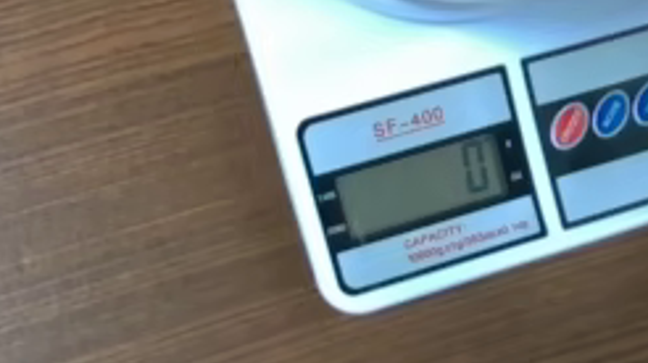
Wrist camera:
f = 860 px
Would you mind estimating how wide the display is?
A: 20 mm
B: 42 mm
A
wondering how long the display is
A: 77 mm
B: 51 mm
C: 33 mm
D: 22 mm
B
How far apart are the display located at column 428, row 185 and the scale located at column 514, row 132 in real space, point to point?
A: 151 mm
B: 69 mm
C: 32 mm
C
